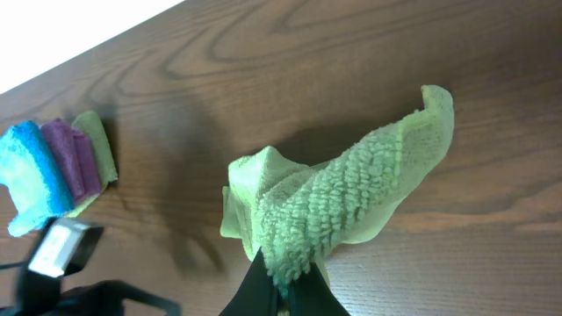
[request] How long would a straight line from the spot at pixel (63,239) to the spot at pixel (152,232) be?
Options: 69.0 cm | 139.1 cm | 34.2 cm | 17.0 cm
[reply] 17.0 cm
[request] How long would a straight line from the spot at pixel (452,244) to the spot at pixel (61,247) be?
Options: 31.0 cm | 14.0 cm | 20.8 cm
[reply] 31.0 cm
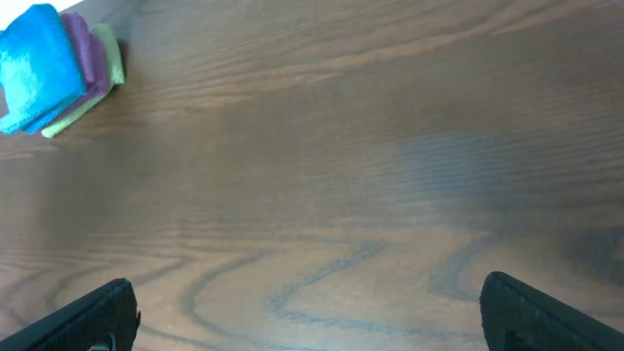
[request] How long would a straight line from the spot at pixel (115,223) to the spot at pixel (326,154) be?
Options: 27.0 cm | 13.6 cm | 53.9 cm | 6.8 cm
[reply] 27.0 cm
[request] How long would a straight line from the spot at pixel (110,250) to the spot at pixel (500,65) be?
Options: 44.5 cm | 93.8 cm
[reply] 44.5 cm
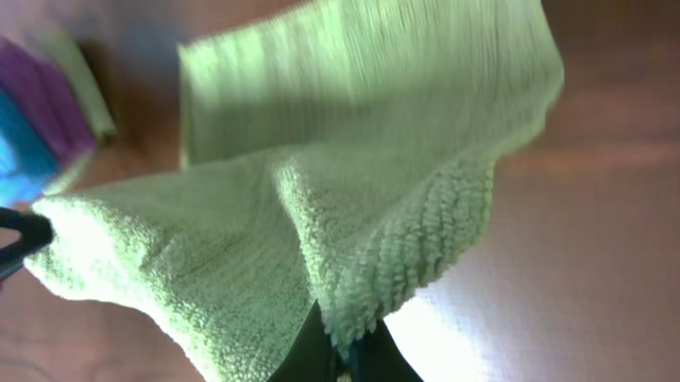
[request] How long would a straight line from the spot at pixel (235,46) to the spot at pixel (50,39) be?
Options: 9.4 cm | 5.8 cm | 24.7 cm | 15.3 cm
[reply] 24.7 cm
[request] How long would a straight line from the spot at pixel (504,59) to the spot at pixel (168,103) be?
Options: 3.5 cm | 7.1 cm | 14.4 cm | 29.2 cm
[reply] 29.2 cm
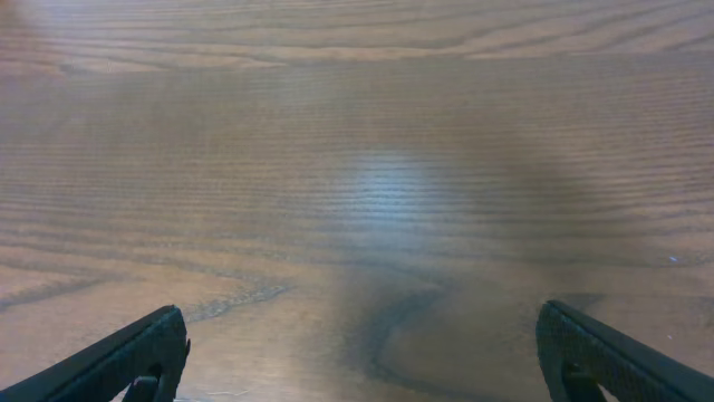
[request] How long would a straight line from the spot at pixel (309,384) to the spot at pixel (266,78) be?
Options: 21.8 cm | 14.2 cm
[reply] 21.8 cm
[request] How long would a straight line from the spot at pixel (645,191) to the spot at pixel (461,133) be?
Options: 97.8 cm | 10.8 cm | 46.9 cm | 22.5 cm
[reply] 10.8 cm
